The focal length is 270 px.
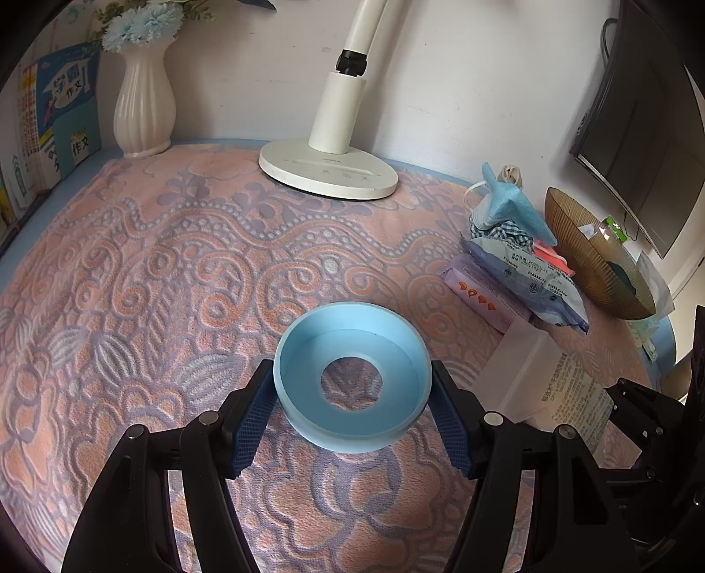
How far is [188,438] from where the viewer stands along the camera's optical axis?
0.201ft

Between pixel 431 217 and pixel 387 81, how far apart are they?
22.3 cm

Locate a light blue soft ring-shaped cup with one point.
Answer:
(353,384)

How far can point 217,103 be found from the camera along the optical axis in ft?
0.92

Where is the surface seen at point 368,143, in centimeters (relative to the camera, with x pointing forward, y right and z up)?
(36.9, 3.0, 23.1)

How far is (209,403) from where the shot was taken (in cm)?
10.6

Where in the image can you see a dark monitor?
(639, 119)

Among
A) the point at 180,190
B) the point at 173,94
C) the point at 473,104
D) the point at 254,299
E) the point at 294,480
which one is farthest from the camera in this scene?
the point at 473,104

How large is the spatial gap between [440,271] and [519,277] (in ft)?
0.21

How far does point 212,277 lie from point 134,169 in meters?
0.21

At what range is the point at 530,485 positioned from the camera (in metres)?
0.11

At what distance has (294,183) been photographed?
22.5 centimetres

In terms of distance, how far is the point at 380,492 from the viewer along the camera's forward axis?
0.10m

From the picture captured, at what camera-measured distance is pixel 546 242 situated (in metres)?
0.22

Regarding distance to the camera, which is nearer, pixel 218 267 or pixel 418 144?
pixel 218 267

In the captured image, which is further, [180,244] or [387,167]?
[387,167]

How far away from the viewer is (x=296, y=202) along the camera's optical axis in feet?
0.73

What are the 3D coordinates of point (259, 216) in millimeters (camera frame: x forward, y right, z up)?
(196, -69, 60)

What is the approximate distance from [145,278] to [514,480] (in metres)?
0.20
